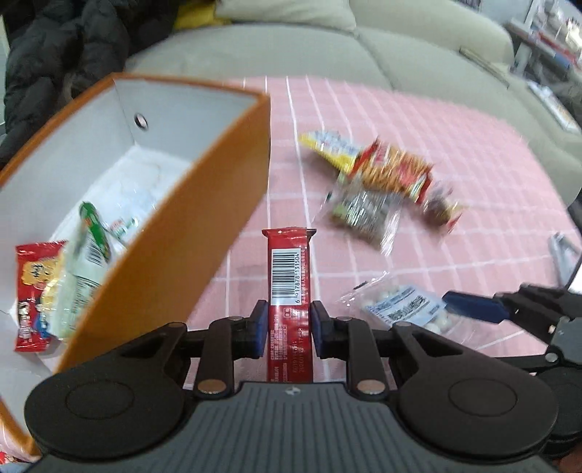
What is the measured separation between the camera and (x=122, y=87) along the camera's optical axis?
0.762ft

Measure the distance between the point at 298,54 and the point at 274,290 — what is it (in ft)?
1.914

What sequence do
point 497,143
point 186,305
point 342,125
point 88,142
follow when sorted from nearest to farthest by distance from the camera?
point 186,305, point 88,142, point 342,125, point 497,143

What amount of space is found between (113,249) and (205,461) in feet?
0.861

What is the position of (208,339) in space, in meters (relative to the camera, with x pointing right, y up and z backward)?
(-0.028, -0.032, -0.084)

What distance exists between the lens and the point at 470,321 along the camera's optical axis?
0.227 meters

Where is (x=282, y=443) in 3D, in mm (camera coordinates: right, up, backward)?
(-2, -40, -43)

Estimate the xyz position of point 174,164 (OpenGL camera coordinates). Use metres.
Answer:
(-0.143, 0.096, -0.299)

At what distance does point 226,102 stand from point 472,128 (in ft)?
1.653

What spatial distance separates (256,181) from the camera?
0.799 feet

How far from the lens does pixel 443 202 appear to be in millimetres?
265

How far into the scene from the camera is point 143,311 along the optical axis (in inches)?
5.56

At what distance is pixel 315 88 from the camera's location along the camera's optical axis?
0.427 metres

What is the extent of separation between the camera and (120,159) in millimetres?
300

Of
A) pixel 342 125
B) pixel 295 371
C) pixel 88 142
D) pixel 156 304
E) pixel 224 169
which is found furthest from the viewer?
pixel 342 125

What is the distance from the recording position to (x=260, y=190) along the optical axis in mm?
266

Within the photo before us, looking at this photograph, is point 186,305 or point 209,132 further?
point 209,132

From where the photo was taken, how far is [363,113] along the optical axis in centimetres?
39.3

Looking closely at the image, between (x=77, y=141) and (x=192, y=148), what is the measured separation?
0.476 ft

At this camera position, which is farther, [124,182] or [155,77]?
[124,182]

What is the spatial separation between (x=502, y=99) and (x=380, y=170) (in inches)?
31.47

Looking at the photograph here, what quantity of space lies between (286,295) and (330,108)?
1.139 ft

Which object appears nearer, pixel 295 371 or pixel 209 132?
pixel 295 371
